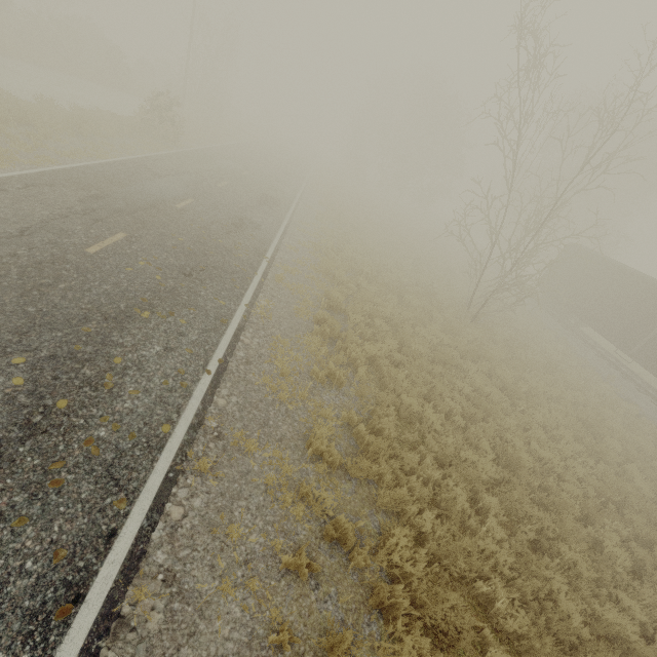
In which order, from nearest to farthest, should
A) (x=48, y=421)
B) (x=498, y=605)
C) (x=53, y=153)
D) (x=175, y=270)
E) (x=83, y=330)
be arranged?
1. (x=48, y=421)
2. (x=498, y=605)
3. (x=83, y=330)
4. (x=175, y=270)
5. (x=53, y=153)

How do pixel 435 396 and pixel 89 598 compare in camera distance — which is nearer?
pixel 89 598

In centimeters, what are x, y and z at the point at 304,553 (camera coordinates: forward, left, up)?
(429, 31, -294)

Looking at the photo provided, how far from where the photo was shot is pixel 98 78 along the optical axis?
91.9 ft

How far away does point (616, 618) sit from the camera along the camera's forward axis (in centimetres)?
569

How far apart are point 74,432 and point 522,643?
6.90 meters

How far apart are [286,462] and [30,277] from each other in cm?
590

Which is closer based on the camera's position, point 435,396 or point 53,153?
point 435,396

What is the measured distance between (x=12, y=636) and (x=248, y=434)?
10.8 ft

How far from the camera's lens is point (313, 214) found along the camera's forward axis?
69.6ft

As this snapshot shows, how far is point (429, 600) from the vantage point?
4.61 m

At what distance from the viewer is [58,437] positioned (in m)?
4.23

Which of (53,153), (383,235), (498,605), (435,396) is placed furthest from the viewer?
(383,235)

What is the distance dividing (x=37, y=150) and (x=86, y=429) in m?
12.5

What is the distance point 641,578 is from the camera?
7.20 m

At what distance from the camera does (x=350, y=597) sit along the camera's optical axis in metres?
4.37

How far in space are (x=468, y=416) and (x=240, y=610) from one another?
7.21 meters

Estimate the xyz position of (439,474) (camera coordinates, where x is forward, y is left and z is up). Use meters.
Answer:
(6.87, -2.33, -3.06)

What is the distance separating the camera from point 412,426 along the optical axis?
802cm

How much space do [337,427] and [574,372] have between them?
48.0ft

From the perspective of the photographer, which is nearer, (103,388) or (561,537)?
(103,388)
